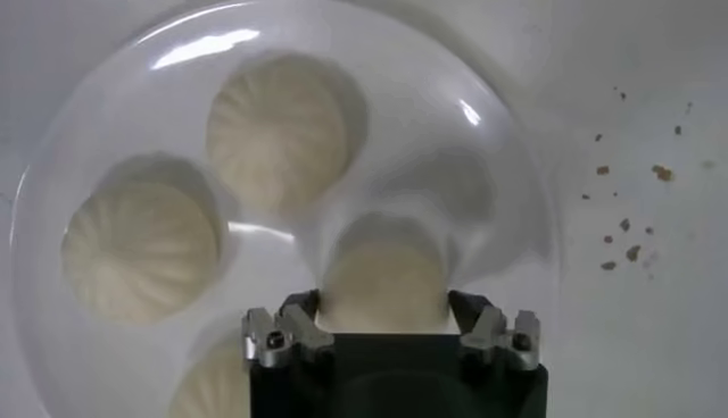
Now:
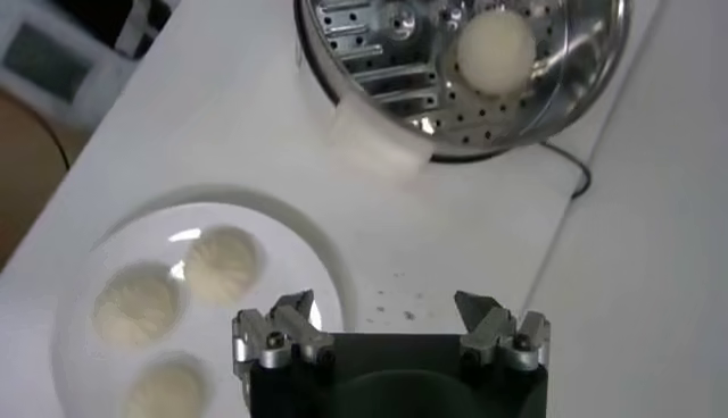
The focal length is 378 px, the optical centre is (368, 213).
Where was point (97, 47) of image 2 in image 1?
out of view
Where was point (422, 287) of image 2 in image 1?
[682, 112]
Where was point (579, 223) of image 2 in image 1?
out of view
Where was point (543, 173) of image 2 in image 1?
out of view
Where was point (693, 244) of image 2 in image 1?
out of view
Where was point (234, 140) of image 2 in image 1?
out of view
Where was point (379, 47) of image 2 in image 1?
out of view
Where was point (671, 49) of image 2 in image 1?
out of view
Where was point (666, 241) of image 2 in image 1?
out of view
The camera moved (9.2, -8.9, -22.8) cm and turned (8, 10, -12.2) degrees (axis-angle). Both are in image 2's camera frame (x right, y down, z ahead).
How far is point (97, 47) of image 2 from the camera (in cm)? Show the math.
Match in image 1: out of view, so can't triangulate
Estimated depth ≈ 87.1 cm
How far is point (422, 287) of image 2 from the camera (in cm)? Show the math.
Match in image 1: (682, 112)
Lens distortion: small
Corrected for the turn = (682, 112) rotated by (-8, -10, 12.2) degrees = (587, 228)
Shift in x = 587 - 422 = 165 px
Pixels from centre = 587 - 368 = 219 px
Depth = (focal length · move right - pixels from centre · move ahead) / shift = (378 · 9.2 - 219 · (-22.8)) / 165 = (3477.6 - (-4993.2)) / 165 = 8470.8 / 165 = 51.3 cm
